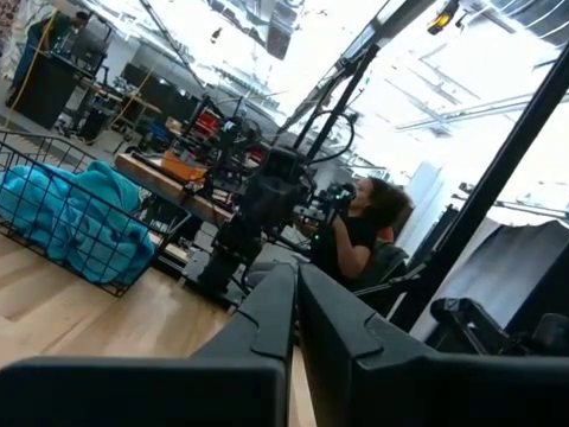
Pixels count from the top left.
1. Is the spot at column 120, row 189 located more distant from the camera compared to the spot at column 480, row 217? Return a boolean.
False
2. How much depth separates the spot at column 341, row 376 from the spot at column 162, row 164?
76.7 inches
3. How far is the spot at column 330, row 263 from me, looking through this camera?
80.9 inches
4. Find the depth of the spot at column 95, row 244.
20.6 inches
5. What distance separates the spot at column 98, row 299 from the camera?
20.0 inches
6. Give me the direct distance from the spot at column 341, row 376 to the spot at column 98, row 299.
20.5 inches
